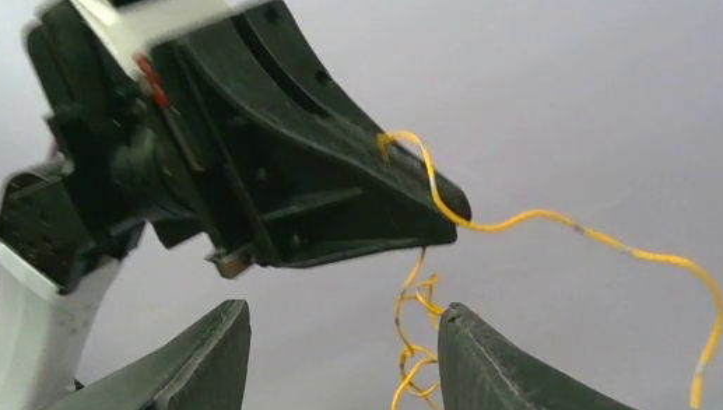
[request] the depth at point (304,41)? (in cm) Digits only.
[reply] 24.4
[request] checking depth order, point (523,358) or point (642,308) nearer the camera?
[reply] point (523,358)
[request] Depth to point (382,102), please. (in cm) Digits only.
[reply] 68.5
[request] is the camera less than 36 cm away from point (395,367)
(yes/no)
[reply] no
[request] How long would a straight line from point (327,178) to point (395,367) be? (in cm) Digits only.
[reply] 56.7
